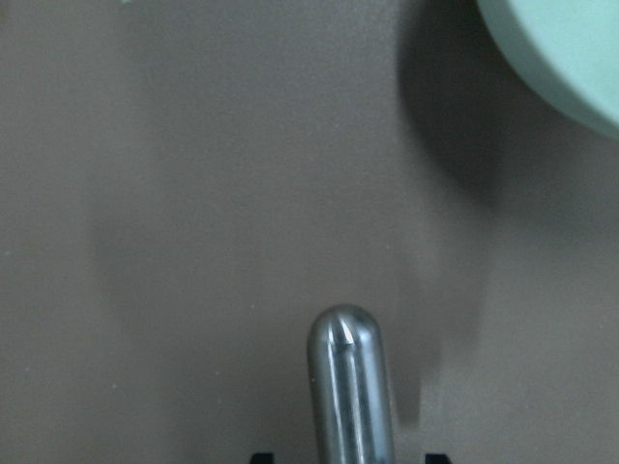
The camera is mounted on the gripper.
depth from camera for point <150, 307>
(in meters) 0.169 m
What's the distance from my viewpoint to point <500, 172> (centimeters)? 16.0 cm
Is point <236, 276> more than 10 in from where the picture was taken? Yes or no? no
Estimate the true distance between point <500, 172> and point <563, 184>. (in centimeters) 2.3 cm
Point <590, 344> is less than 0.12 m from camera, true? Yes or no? no
